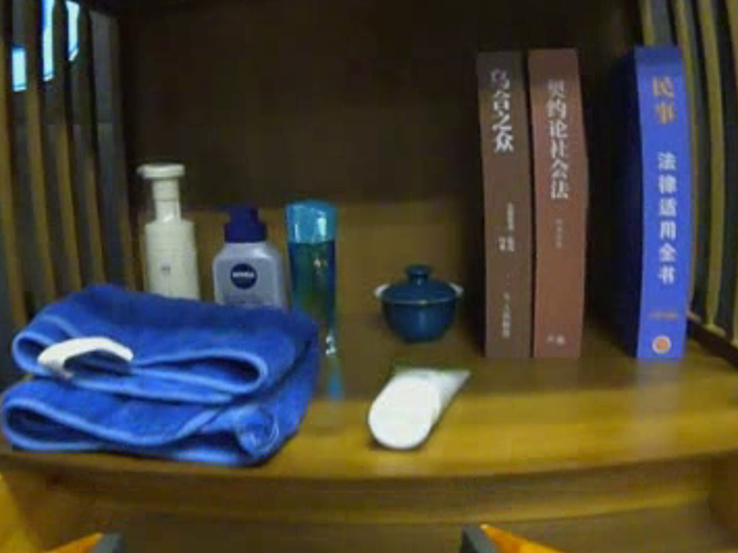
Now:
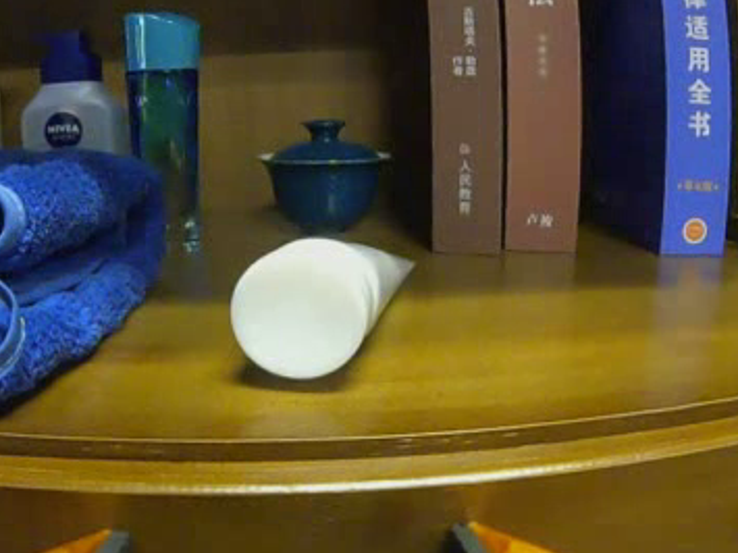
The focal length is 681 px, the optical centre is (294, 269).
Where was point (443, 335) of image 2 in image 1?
[490, 418]
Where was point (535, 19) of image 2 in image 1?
[555, 208]
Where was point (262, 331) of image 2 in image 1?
[384, 423]
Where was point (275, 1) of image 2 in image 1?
[382, 161]
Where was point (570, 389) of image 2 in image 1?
[527, 454]
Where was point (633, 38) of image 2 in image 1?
[626, 207]
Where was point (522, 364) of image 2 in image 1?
[510, 440]
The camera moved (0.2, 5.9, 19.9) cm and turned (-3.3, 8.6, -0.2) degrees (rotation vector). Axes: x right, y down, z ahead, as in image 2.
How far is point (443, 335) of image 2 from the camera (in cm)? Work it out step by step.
In image 1: (490, 418)
Lens distortion: too large to triangulate
Depth by eye ~ 21.0 cm
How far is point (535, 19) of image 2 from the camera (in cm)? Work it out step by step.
In image 1: (555, 208)
Lens distortion: too large to triangulate
Depth by eye ~ 29.7 cm
